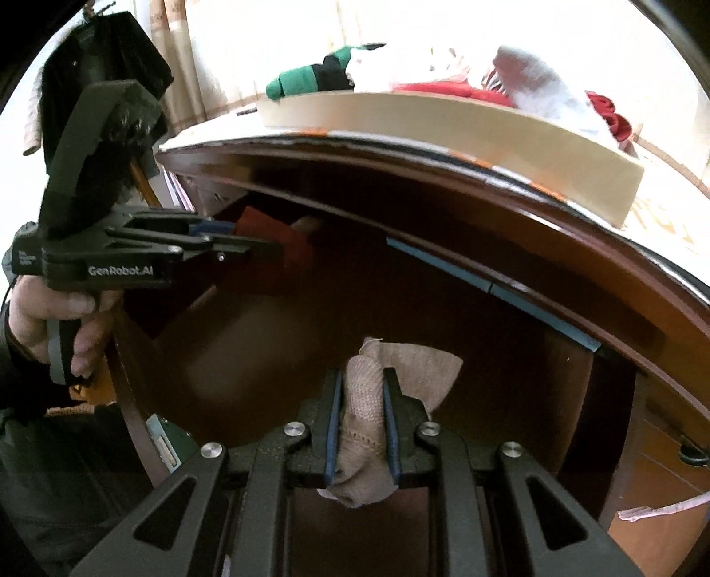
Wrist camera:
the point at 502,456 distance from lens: 61 millimeters
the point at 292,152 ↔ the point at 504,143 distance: 147 millimeters
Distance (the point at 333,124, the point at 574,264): 177 millimeters
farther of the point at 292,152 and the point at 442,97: The point at 292,152
